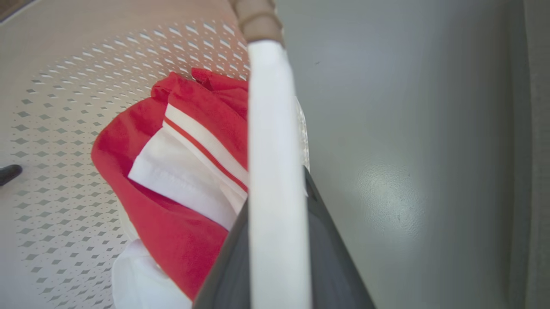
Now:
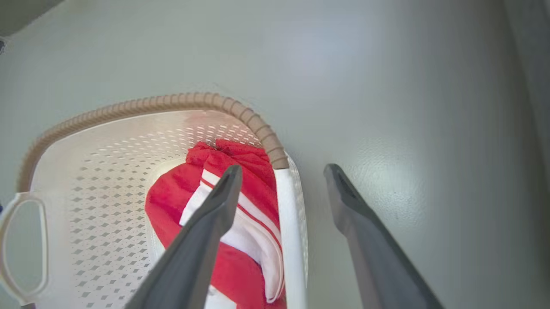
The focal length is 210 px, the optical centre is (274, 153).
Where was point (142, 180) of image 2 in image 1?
hidden
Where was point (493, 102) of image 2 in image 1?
out of view
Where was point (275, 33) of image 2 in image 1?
out of view
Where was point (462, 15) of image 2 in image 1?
out of view
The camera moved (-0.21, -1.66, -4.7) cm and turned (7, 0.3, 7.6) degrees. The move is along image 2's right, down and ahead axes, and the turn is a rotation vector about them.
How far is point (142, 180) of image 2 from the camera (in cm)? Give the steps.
Match in image 1: hidden, so can't triangulate
Estimated depth: about 28.3 cm
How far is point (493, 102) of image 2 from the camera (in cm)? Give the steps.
Match in image 1: out of view, so can't triangulate
Estimated depth: about 18.9 cm
